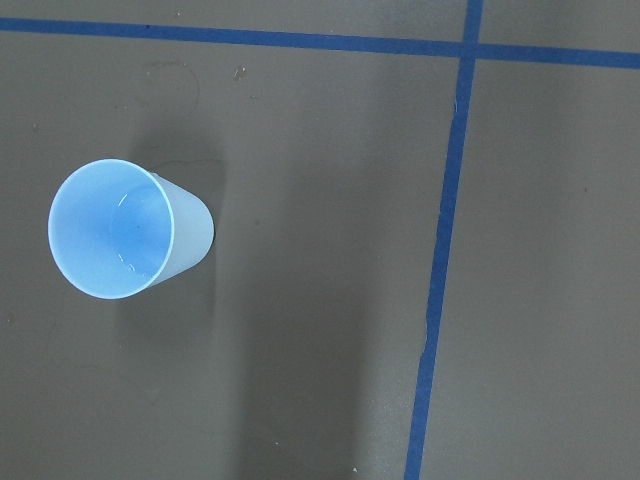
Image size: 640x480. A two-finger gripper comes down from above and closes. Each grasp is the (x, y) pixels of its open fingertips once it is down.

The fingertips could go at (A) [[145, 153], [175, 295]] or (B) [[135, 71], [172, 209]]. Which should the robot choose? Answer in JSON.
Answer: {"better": "A", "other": "slips"}

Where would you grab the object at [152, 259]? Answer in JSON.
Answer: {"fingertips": [[174, 166], [174, 292]]}

